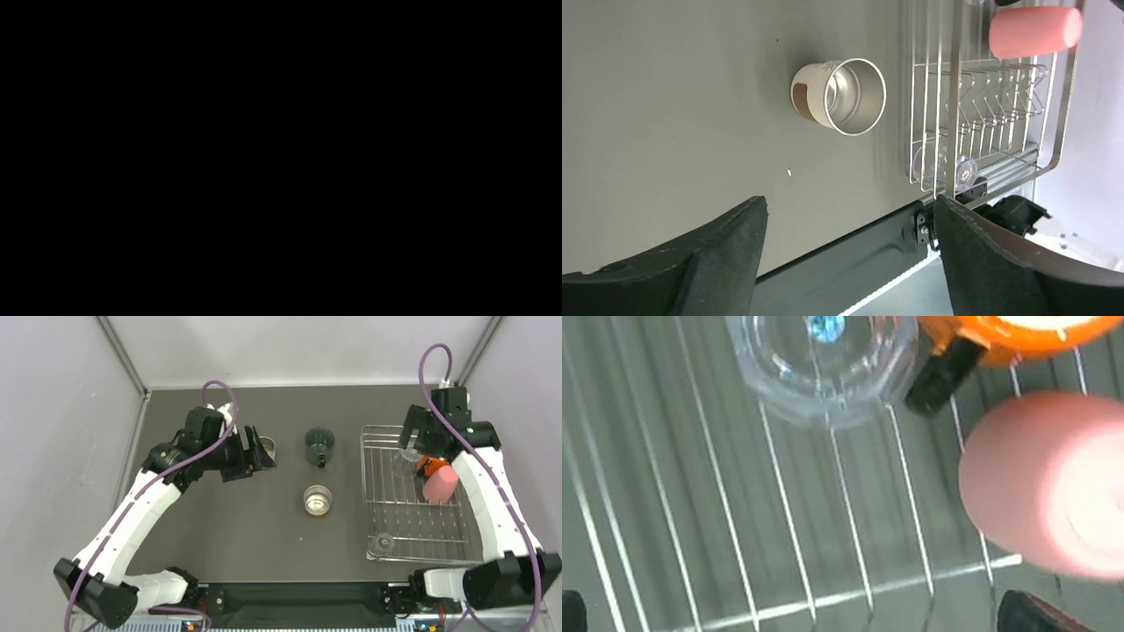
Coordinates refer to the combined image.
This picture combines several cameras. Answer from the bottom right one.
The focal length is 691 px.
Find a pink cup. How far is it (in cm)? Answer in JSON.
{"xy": [1084, 487], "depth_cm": 22.1}
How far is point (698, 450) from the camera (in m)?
0.365
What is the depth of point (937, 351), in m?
0.304
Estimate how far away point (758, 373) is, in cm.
24.4
